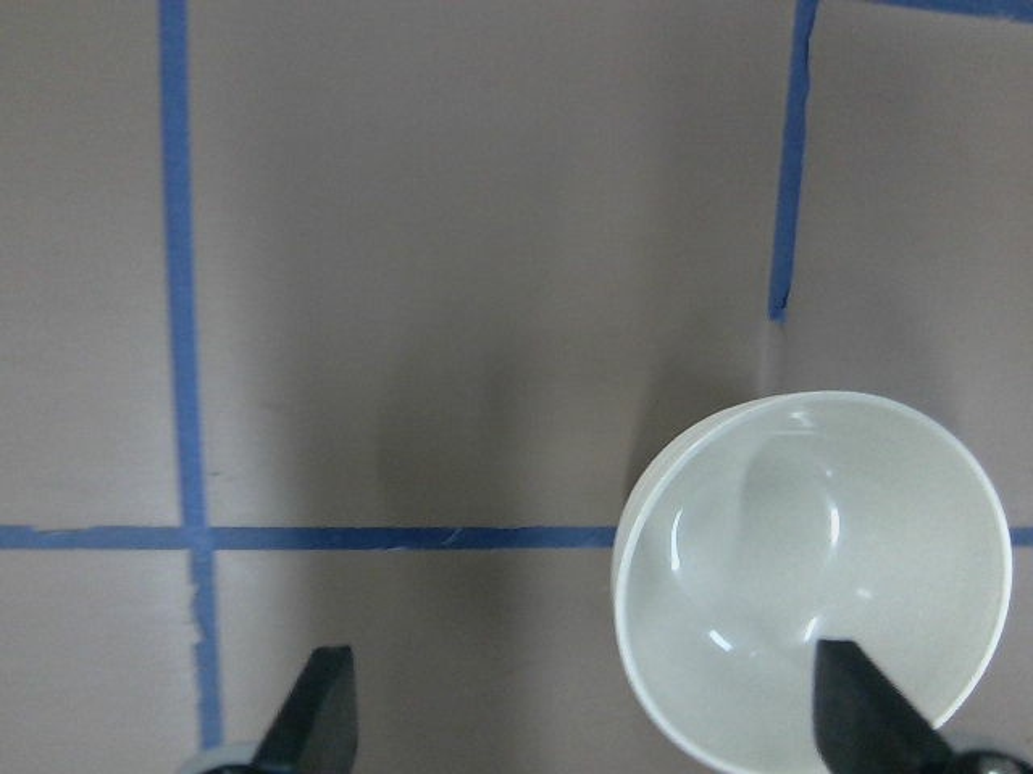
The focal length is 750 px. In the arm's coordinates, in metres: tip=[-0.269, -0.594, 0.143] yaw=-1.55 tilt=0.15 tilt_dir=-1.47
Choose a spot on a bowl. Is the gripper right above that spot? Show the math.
Bowl: at (801, 516)
Where the gripper would land: (496, 488)
Offset right in the picture ~ 0.136 m
Offset up in the picture ~ -0.019 m
Picture right, in the arm's axes = (cos(yaw), sin(yaw)) = (cos(-1.55), sin(-1.55)) = (0.021, -1.000)
Picture up, in the arm's axes = (-sin(yaw), cos(yaw)) = (1.000, 0.021)
Move = offset right * picture right + offset up * picture up = 0.136 * (0.021, -1.000) + (-0.019) * (1.000, 0.021) = (-0.016, -0.136) m
Goal = tip + move = (-0.269, -0.594) + (-0.016, -0.136) = (-0.285, -0.730) m
Distance to move = sqrt((-0.016)**2 + (-0.136)**2) = 0.137 m
Lined up (within 0.02 m)? 0.137 >= 0.02, so no
